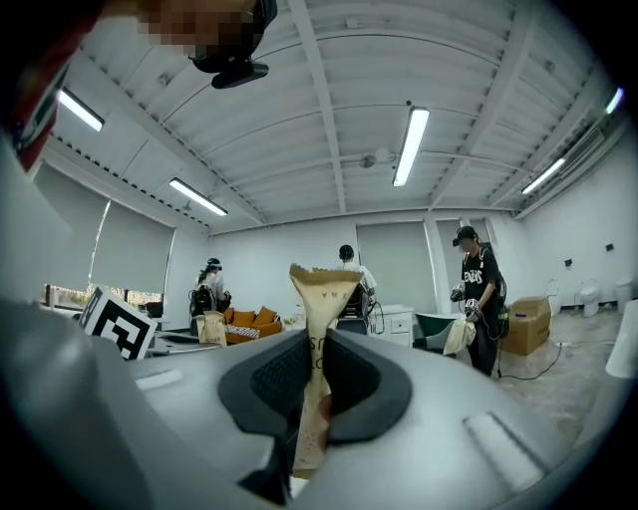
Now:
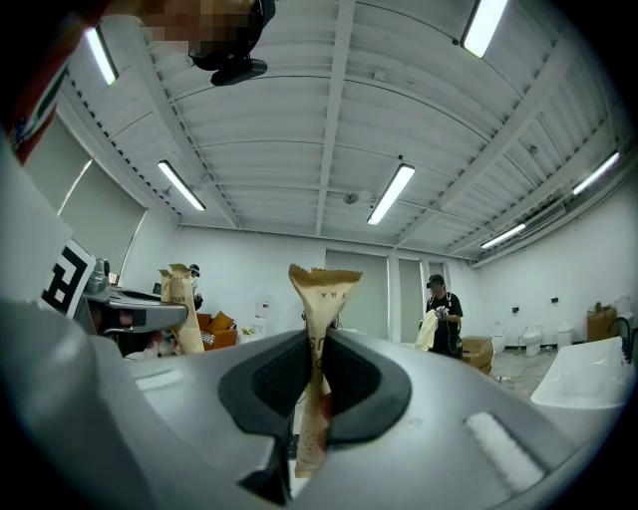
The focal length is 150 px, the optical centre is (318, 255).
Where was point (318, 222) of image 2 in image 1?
[340, 198]
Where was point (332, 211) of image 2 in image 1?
[352, 182]
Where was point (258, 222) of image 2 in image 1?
[281, 214]
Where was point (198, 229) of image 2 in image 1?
[228, 235]
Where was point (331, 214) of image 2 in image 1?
[352, 186]
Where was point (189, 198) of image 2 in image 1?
[210, 207]
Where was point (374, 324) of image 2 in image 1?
[420, 296]
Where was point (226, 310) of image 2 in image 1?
[268, 304]
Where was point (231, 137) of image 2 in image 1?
[229, 136]
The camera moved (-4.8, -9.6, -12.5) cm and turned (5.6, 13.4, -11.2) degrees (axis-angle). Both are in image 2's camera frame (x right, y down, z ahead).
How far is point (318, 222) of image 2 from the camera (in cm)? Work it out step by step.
In image 1: (340, 198)
Lens distortion: small
Without the rotation = (340, 198) rotated by (-5.6, -13.4, 11.2) degrees = (314, 217)
Shift in y = 217 − 222 = -5 px, too small to triangulate
Depth ≈ 276.9 cm
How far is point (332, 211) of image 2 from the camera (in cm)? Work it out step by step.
In image 1: (352, 182)
Lens distortion: small
Without the rotation = (352, 182) rotated by (-5.6, -13.4, 11.2) degrees = (327, 205)
Shift in y = 205 − 211 = -6 px, too small to triangulate
Depth ≈ 271.7 cm
